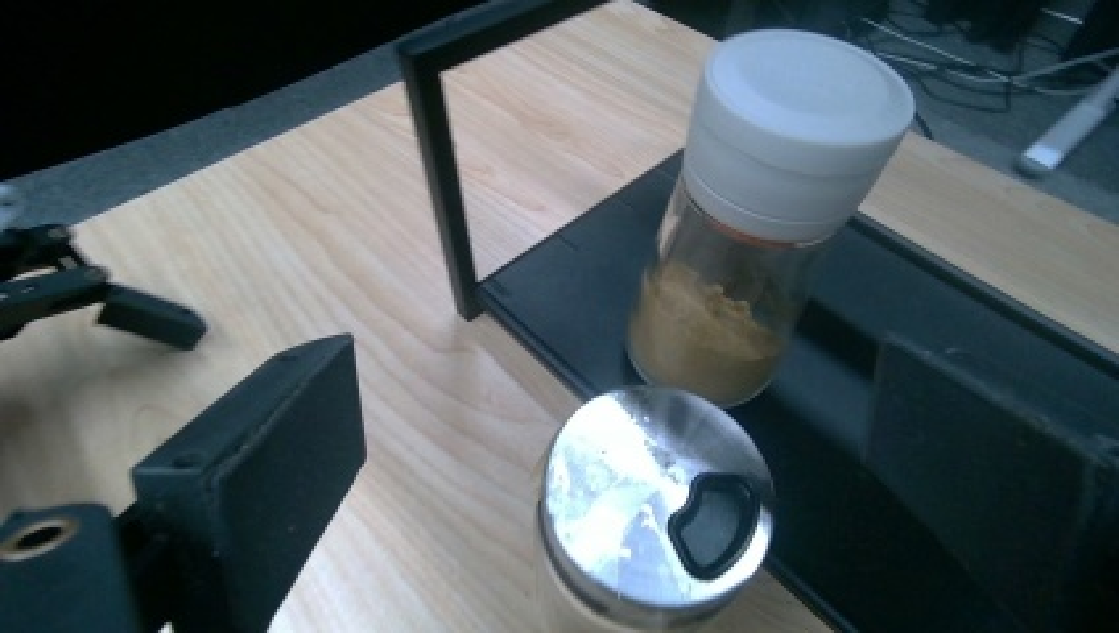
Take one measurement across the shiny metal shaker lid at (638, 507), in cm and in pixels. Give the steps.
True span ≈ 5.2 cm
Edges: (539, 507), (771, 507)
Span in pixels = 771 - 539 = 232 px
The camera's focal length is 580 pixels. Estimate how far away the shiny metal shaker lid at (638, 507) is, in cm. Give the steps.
Distance = focal length · true span / span in pixels = 580 · 5.2 / 232 = 13.0 cm
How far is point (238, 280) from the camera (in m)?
0.302
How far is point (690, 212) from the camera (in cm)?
18.0
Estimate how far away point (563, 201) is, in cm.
34.6
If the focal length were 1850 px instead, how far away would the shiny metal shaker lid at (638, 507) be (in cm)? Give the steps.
Distance = focal length · true span / span in pixels = 1850 · 5.2 / 232 = 41.5 cm
